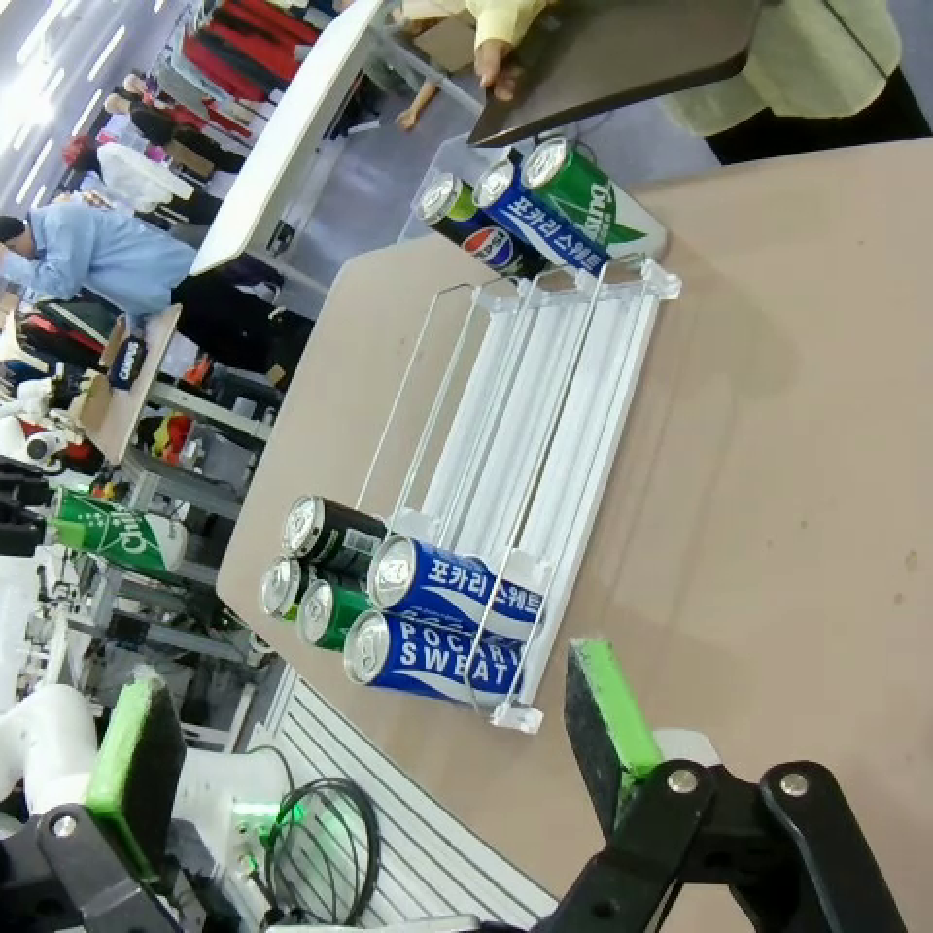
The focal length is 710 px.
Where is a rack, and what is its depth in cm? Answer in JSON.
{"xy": [508, 494], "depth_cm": 61.2}
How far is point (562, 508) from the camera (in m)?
0.56
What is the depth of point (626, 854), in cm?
8.4
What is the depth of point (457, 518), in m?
0.66
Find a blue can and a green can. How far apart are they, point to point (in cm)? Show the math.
Blue can: at (500, 195), depth ≈ 55.4 cm
Green can: at (331, 607), depth ≈ 52.5 cm
Offset across the image ≈ 35.8 cm
Depth offset = 55.4 - 52.5 = 2.9 cm
Straight-line distance = √(offset across the image² + depth offset²) = √(35.8² + 2.9²) = 35.9 cm
